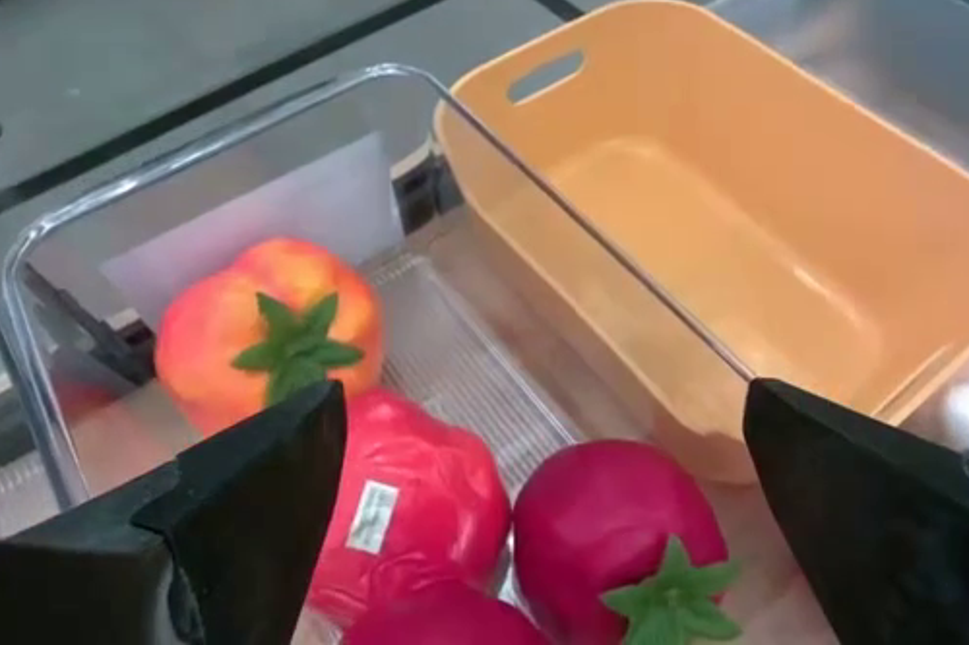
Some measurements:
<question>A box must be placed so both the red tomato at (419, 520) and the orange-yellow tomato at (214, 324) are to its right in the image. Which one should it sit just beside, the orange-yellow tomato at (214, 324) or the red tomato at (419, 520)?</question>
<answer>the orange-yellow tomato</answer>
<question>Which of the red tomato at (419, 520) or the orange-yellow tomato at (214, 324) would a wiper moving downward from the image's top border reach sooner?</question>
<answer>the orange-yellow tomato</answer>
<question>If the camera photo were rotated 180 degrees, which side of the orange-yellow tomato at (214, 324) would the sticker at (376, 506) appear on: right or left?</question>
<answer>left</answer>
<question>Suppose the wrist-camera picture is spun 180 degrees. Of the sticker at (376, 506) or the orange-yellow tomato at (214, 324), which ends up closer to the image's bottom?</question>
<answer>the orange-yellow tomato</answer>
